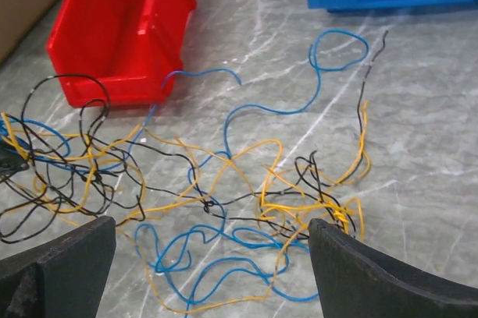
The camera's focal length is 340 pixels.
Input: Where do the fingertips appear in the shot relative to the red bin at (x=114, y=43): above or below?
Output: In the shot, the fingertips are below the red bin at (x=114, y=43).
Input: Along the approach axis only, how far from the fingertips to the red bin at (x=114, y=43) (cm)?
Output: Roughly 32.8 cm ahead of the tips.
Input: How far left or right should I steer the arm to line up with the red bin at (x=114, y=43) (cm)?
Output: It's 13.4 cm to the left.
